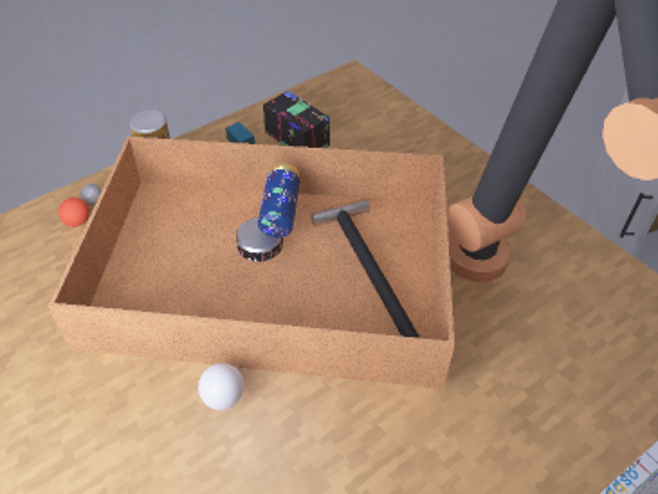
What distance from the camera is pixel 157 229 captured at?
123.3 centimetres

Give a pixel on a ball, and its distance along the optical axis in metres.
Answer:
(220,386), 0.960 metres

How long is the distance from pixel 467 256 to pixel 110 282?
0.628 meters

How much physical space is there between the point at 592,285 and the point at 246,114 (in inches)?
31.17

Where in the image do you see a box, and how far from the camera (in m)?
[296,121], 1.331 m

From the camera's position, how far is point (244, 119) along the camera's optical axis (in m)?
1.456

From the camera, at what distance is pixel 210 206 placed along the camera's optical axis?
4.184ft

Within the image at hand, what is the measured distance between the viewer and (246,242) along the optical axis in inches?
46.09

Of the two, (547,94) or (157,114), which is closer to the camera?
(547,94)

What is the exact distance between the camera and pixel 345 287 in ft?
3.789

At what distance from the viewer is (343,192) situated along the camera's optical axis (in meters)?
1.289

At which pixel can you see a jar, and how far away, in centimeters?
[280, 201], 114.9 centimeters

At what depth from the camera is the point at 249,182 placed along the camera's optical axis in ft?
4.235

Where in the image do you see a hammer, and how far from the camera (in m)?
(366,260), 1.164 m

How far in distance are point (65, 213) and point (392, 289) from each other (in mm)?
617

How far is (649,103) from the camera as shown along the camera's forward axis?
0.682 meters

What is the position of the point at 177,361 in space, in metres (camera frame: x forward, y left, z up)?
(1.056, 0.244, -0.182)

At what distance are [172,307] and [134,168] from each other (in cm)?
32.0

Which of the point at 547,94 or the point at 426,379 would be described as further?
the point at 426,379

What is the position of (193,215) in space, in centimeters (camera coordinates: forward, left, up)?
(125.9, 26.4, 6.1)
